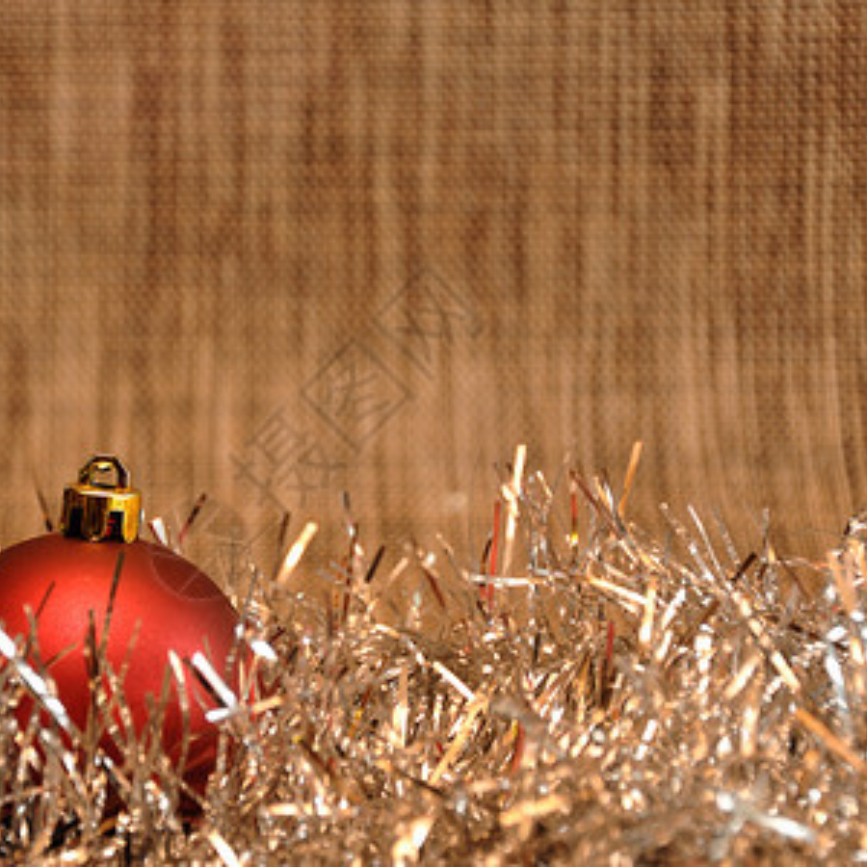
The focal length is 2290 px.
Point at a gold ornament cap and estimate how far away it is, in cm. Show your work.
Position in the image: (102, 504)
Edges: (96, 538), (108, 455)
Size in pixels = √((108 - 96)² + (538 - 455)²) = 84 px
Physical size ≈ 1.5 cm
Depth = focal length · physical size / size in pixels = 2290 · 1.5 / 84 = 40.9 cm
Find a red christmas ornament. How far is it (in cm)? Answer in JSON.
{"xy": [88, 602], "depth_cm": 40.5}
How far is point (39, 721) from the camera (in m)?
0.40
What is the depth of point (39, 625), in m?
0.40
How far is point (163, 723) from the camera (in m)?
0.40
